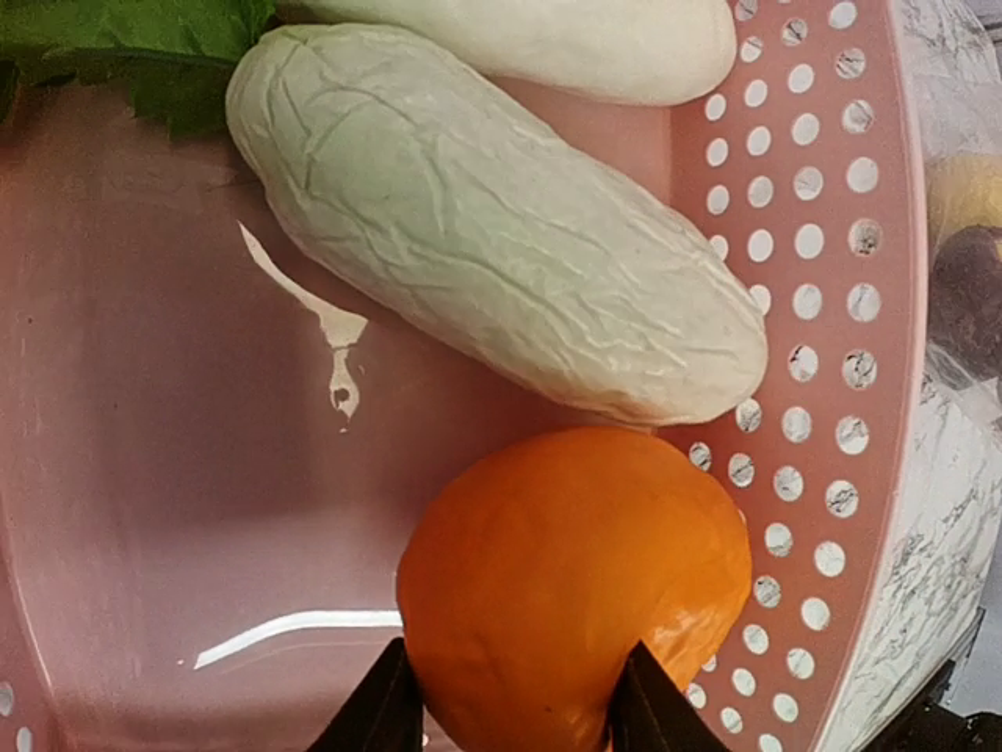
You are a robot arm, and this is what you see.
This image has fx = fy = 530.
Q: Tap the white oblong food at pixel column 412, row 179 on its side nearest the leafy green food at pixel column 176, row 50. Does it scoot right or left as the camera sees it?
A: right
Q: If a scanner read this picture from top to bottom, which of the leafy green food at pixel column 176, row 50 or the white oblong food at pixel column 412, row 179 would get scanned first?
A: the leafy green food
Q: To approach the leafy green food at pixel column 176, row 50 from the side away from the white oblong food at pixel column 412, row 179, do I come in from the left or right, in the camera view?
A: left
